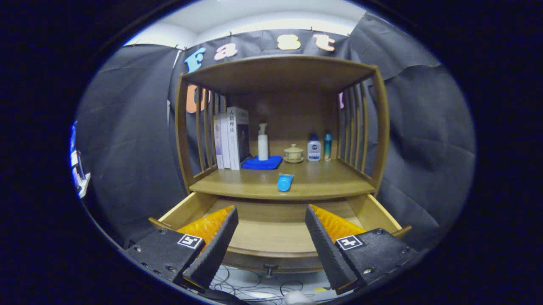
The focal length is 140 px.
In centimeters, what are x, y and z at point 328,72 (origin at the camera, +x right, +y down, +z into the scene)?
(15.4, -27.5, 30.4)

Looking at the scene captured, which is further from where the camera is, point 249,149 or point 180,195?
point 180,195

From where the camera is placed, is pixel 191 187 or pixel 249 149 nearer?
pixel 191 187

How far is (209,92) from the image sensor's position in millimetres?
468

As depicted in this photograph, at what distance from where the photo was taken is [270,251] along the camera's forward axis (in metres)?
0.231

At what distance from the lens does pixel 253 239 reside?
0.900 ft

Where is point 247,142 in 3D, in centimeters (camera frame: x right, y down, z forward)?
(-12.8, -6.4, 62.3)

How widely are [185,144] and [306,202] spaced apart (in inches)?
17.61

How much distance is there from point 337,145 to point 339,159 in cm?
7.5

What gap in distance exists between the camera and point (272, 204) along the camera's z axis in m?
0.445

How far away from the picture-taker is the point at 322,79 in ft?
1.229

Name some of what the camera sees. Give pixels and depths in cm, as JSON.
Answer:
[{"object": "lidded ceramic cup", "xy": [293, 153], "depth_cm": 56.6}, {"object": "blue cloth", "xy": [263, 163], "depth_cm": 52.9}, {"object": "teal bottle", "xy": [327, 145], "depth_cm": 60.6}, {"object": "small blue tube", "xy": [285, 182], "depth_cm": 33.0}, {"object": "white pump bottle", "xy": [263, 144], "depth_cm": 59.9}, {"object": "countertop stand books", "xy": [231, 137], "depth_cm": 48.6}]

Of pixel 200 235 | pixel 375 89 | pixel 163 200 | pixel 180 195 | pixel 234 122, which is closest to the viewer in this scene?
pixel 200 235

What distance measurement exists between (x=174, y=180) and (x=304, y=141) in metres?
1.214

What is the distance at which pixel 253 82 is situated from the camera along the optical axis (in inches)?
16.34

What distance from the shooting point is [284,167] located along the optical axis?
1.752 feet

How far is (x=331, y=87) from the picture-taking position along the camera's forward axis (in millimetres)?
452

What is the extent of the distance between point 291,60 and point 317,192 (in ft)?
1.237
